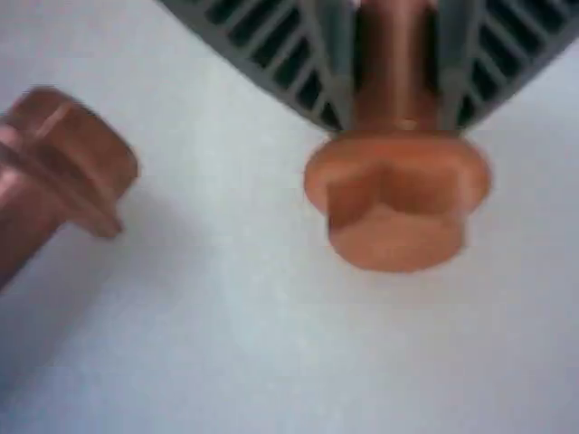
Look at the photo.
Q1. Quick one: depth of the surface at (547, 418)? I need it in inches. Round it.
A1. 7 in

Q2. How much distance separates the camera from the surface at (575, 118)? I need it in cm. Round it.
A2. 11 cm

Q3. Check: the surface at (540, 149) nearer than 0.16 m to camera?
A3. Yes

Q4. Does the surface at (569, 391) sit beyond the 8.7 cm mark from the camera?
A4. Yes

